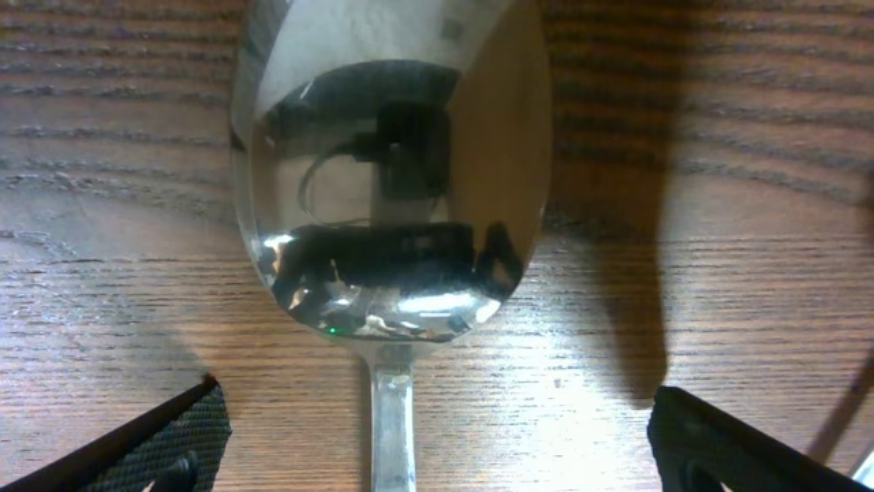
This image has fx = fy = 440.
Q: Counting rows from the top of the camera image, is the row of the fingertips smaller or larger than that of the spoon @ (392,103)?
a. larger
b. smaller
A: a. larger
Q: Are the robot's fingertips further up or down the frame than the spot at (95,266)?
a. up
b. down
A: b. down
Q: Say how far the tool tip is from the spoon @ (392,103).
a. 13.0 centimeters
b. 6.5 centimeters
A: b. 6.5 centimeters
